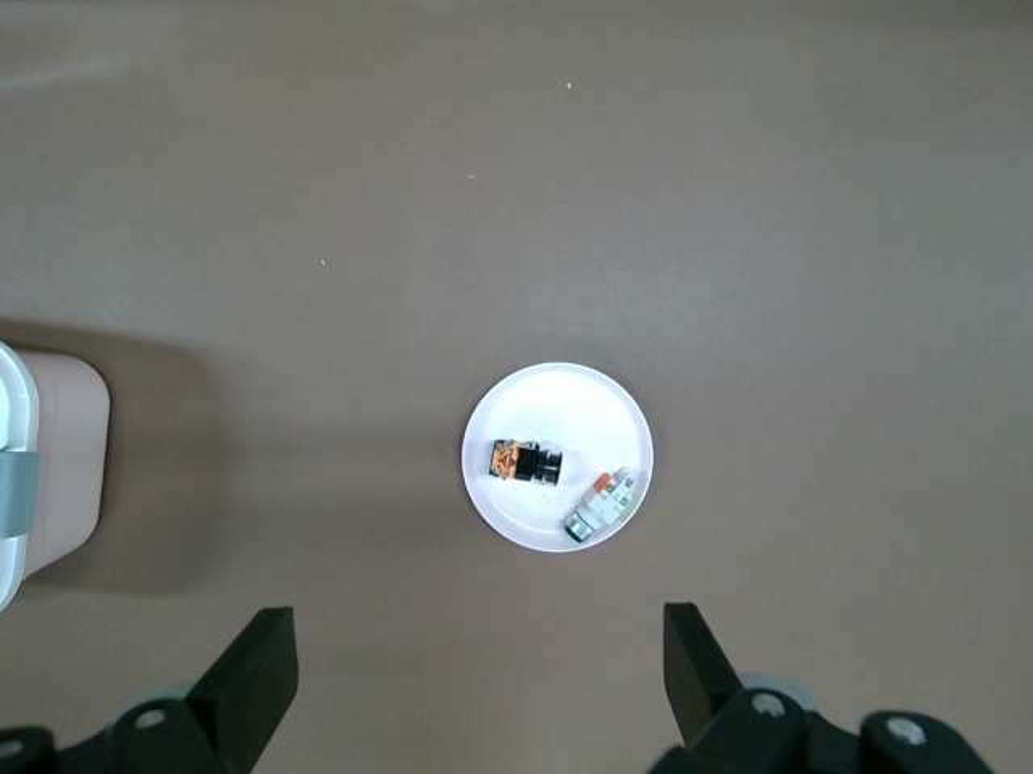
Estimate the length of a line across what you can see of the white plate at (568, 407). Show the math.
Real span ≈ 18.5 cm
Opposite edges: (490, 524), (624, 390)
Span in the image = sqrt((624 - 490)^2 + (524 - 390)^2) = 190 px
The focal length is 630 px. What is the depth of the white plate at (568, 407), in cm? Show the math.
Distance = focal length * real span / span in the image = 630 * 18.5 / 190 = 61.3 cm
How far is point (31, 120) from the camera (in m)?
0.605
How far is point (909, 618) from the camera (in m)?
0.627
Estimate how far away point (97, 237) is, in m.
0.610
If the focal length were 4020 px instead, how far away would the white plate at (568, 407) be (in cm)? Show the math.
Distance = focal length * real span / span in the image = 4020 * 18.5 / 190 = 391.4 cm
